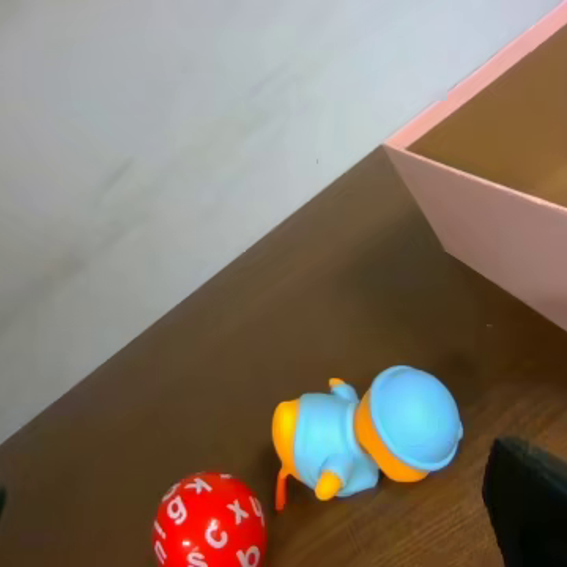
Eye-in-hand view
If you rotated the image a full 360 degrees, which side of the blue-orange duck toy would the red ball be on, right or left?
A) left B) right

A

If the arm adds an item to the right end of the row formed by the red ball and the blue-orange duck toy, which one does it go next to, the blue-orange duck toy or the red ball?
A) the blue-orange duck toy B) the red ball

A

